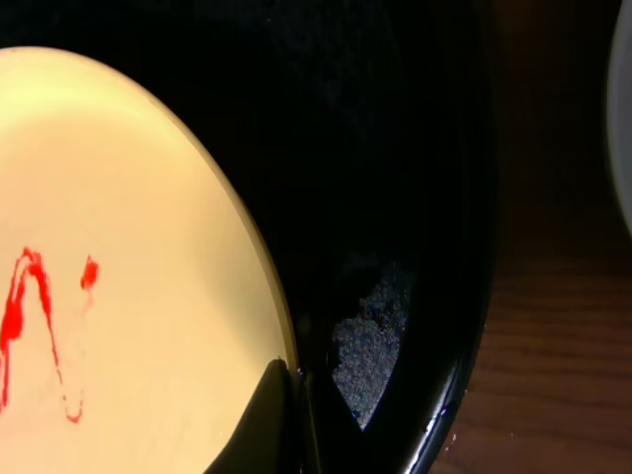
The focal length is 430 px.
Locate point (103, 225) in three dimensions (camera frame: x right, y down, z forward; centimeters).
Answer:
(-6.0, -0.3, 11.6)

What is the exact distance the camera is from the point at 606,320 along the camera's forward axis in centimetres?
13.5

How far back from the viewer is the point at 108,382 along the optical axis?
119 mm

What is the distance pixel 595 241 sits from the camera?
13.3 centimetres

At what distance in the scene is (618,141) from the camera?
12.2 cm

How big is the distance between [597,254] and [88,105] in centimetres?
15.3

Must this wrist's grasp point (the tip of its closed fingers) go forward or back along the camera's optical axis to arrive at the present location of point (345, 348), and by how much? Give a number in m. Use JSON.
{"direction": "forward", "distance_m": 0.049}

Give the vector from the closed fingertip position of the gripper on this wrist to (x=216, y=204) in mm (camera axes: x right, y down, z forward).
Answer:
(-18, -42, 10)

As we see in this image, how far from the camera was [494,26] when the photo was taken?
12.7 cm

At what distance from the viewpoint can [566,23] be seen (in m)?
0.125

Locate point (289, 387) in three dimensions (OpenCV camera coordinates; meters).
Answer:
(-0.005, 0.029, 0.082)

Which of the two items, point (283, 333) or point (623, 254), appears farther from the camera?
point (623, 254)

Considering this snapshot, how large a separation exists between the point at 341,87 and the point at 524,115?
5.5cm

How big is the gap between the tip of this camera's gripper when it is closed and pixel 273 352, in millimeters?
11

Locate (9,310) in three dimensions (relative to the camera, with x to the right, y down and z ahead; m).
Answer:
(-0.098, 0.023, 0.128)

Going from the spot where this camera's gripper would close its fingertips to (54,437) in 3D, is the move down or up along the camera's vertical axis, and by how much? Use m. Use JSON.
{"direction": "down", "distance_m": 0.028}

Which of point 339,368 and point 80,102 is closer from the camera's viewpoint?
point 80,102

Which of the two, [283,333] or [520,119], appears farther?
[520,119]

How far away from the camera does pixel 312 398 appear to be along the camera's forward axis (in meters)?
0.075

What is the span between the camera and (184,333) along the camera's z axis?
0.111 metres

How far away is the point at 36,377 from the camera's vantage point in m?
0.127

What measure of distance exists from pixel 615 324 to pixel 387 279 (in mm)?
69

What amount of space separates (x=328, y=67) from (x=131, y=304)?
0.092 metres

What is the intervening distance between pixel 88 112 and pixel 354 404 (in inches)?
4.85

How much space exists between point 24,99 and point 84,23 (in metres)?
0.037
